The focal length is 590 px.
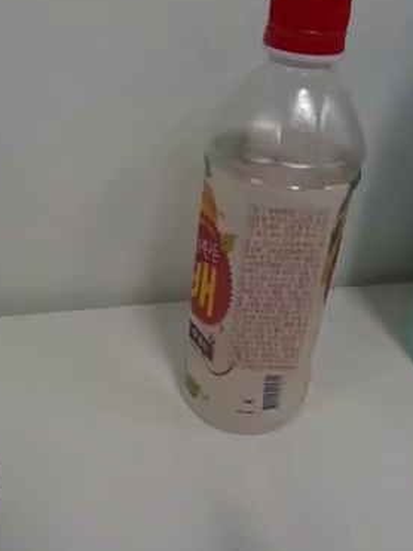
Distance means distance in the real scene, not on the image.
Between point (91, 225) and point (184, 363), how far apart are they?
0.10 metres

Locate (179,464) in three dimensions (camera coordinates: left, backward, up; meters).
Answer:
(0.013, -0.279, -0.091)

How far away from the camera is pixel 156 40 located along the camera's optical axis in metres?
0.31

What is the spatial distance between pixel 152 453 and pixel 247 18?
0.23 meters

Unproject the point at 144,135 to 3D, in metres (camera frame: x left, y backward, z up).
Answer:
(0.035, -0.335, 0.079)

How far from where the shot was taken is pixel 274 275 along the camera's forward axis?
0.825 ft

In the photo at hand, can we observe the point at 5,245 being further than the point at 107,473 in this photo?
Yes

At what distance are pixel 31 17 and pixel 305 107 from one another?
0.503 feet

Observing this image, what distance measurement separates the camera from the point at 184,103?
330 mm

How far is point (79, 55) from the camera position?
0.998ft

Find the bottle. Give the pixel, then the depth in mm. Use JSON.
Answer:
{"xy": [268, 214], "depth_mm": 235}

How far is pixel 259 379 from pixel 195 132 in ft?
0.49

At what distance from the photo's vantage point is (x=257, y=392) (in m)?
0.29

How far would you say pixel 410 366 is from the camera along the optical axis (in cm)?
35.8

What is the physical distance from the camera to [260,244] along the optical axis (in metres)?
0.24

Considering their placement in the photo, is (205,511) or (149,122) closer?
(205,511)

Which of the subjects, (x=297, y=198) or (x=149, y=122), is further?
(x=149, y=122)

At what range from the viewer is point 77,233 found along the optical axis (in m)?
0.36
